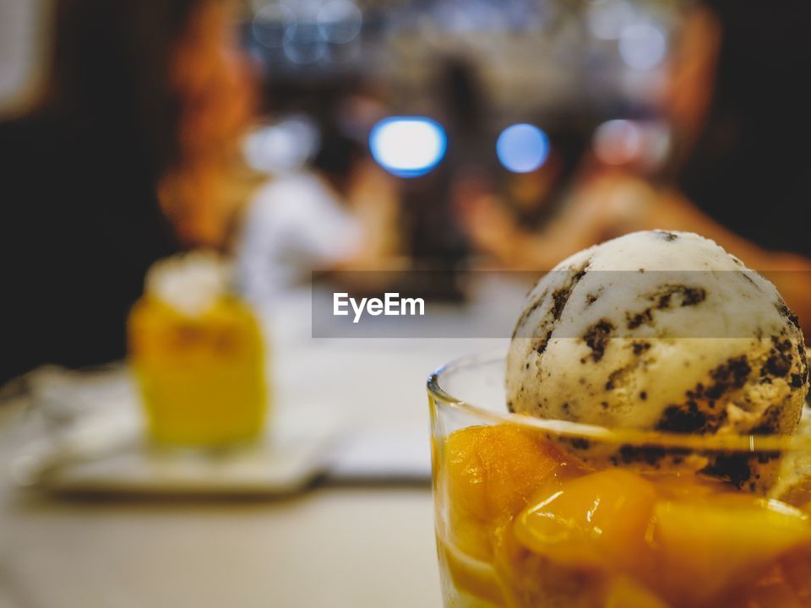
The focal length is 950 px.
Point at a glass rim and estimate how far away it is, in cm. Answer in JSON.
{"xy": [725, 439], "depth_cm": 15.4}
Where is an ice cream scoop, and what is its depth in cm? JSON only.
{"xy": [659, 350], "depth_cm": 18.5}
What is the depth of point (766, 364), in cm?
18.6
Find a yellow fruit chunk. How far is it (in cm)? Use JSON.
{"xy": [721, 543], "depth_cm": 15.6}
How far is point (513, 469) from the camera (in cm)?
17.6
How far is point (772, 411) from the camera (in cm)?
18.6
